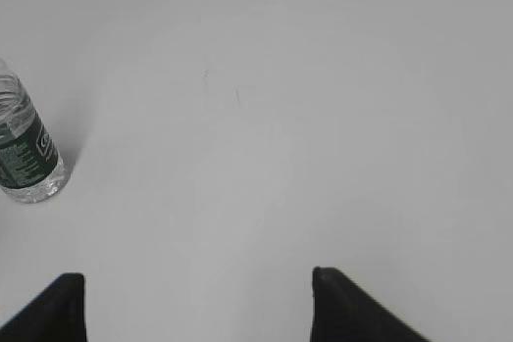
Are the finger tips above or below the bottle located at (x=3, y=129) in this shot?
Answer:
In the shot, the finger tips are below the bottle located at (x=3, y=129).
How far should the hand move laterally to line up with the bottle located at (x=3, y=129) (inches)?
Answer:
5.3 in left.
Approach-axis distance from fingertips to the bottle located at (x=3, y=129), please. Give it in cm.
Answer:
That'd be 24.4 cm.
